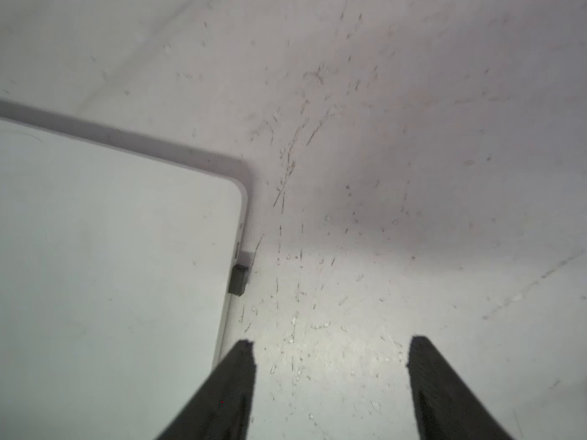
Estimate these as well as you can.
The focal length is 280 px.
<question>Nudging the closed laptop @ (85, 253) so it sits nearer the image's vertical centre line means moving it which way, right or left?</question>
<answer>right</answer>
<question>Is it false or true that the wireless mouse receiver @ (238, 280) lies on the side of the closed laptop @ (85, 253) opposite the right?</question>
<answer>false</answer>
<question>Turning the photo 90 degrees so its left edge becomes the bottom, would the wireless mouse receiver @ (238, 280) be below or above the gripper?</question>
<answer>below</answer>
